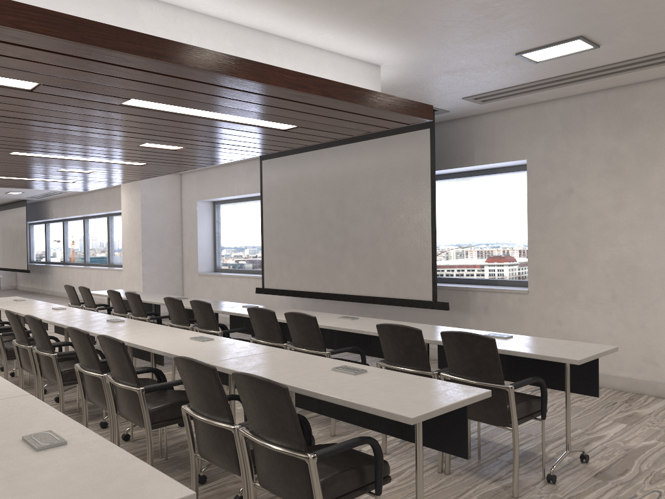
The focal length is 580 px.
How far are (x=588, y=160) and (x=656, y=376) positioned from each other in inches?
85.1

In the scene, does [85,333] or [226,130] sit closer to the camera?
[85,333]

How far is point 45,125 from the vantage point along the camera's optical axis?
4684 mm

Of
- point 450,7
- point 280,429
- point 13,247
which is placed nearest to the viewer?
point 280,429

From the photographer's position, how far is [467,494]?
3.34m

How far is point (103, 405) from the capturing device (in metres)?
3.82

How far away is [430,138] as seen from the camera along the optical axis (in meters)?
6.41

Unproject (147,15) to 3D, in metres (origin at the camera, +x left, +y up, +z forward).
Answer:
(1.08, 1.38, 3.38)

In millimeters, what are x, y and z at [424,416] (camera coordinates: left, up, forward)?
(-366, -666, 2296)

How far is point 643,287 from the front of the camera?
542cm

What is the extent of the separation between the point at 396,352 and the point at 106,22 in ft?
8.66

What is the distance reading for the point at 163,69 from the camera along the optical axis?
325 cm

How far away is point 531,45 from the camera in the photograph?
14.2 ft

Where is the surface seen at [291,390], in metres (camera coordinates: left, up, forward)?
(0.20, -0.68, 2.78)

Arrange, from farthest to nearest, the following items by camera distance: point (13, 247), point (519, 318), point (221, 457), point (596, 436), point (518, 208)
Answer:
point (13, 247) → point (518, 208) → point (519, 318) → point (596, 436) → point (221, 457)

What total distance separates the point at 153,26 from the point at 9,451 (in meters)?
2.48

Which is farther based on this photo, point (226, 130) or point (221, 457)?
point (226, 130)

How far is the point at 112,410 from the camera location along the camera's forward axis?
373cm

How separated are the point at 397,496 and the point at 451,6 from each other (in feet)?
9.76

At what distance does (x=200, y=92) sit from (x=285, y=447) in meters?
2.44

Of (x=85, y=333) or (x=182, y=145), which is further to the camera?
(x=182, y=145)

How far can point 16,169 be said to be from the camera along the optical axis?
7350 mm

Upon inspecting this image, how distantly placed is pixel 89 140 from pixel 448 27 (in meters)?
3.44
